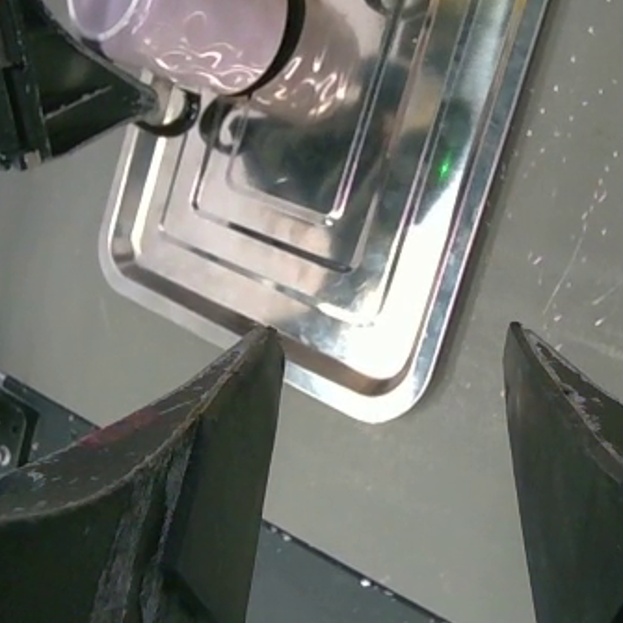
From where the picture was taken, the stepped stainless-steel tray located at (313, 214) is about 15.9 in away.
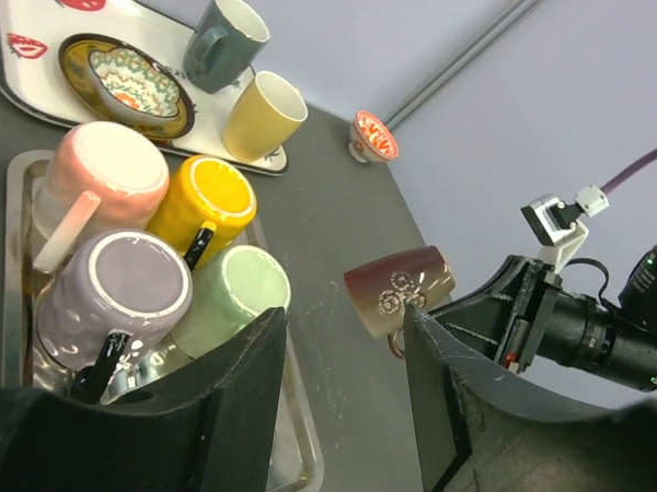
From where the picture was taken, the tray located at (295, 480) is about 15.8 in away.
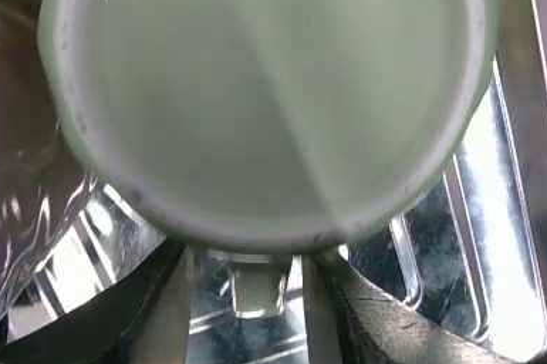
From where the picture was taken, the stepped stainless-steel tray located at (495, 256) is about 8.0 in away.
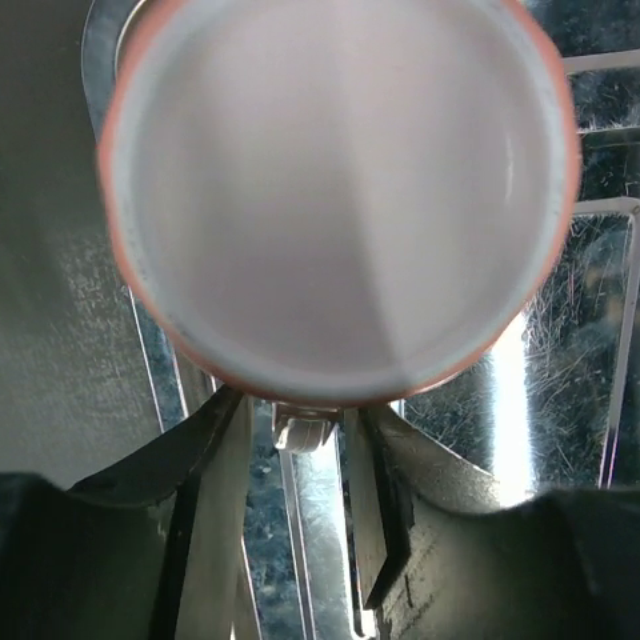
From where the picture was taken, the pale pink ceramic mug is about 3.1 in away.
